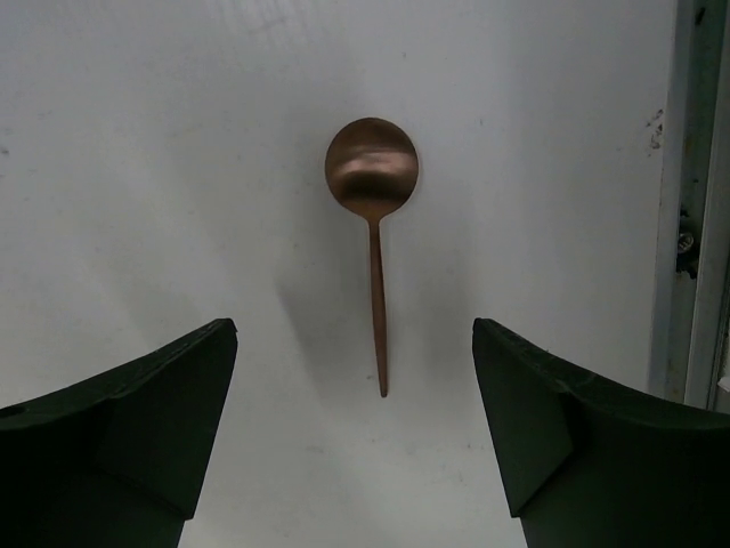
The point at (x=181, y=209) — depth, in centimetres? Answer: Close to 15.7 centimetres.
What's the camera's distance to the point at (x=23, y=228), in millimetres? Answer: 167 millimetres or so.
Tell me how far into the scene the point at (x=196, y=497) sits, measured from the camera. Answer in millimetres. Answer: It's 120 millimetres away.
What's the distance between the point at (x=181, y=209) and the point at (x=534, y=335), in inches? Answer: ~5.5 inches
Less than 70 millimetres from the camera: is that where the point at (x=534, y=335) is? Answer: Nope
